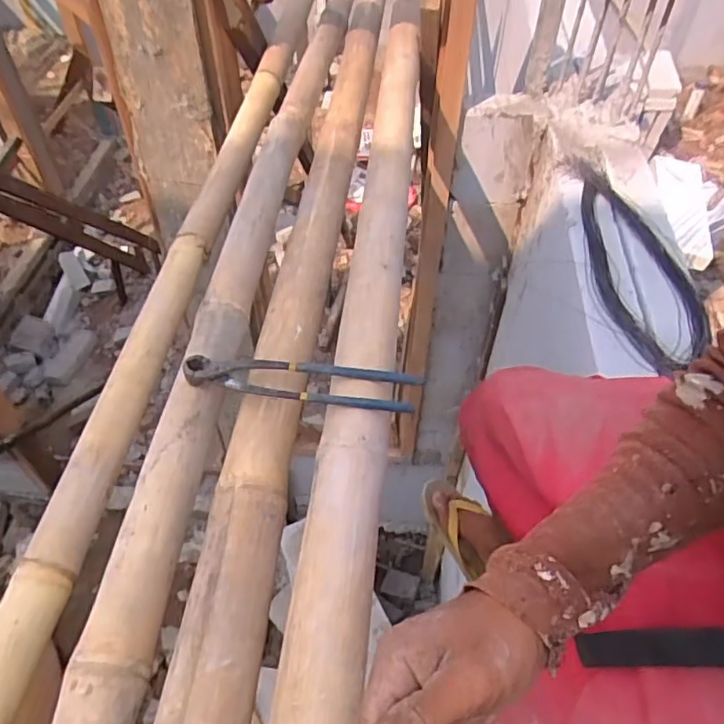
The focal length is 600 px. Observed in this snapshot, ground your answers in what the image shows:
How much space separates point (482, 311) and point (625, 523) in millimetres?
1241

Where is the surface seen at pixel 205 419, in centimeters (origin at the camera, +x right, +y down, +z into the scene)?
(-14.8, 5.5, 57.0)

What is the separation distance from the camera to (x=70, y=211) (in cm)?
243.3

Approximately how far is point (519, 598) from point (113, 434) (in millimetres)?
418

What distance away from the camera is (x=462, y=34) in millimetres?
1097

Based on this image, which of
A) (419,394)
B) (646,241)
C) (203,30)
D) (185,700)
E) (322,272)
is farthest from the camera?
(419,394)

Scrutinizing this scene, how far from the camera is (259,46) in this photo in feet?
3.771

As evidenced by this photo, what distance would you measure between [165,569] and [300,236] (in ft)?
1.393

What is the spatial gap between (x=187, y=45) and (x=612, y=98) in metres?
0.764

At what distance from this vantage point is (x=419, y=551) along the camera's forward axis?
2.647 meters

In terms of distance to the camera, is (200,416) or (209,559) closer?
(209,559)

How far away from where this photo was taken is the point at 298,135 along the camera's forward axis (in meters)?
0.878

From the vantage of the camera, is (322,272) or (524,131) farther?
(524,131)

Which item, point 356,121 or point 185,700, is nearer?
point 185,700

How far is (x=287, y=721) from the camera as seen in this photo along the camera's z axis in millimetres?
395

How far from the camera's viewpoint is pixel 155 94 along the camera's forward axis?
112.4 centimetres

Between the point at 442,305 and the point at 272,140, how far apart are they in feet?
2.555

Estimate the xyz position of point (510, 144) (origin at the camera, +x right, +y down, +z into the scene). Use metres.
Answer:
(0.286, -0.421, 1.164)

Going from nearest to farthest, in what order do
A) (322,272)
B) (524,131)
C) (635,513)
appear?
1. (635,513)
2. (322,272)
3. (524,131)

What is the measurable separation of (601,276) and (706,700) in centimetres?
55.9

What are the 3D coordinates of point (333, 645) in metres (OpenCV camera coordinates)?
(-0.020, 0.197, 0.419)

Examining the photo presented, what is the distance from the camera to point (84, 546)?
1.678ft

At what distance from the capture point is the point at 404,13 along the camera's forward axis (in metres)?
1.203
